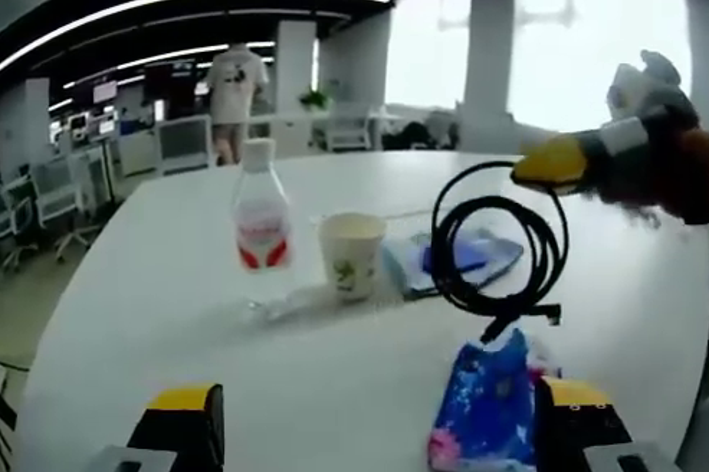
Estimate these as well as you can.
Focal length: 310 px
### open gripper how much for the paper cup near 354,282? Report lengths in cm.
about 5.5 cm

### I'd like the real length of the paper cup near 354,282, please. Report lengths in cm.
about 9.9 cm

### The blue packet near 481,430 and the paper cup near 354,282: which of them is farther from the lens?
the paper cup

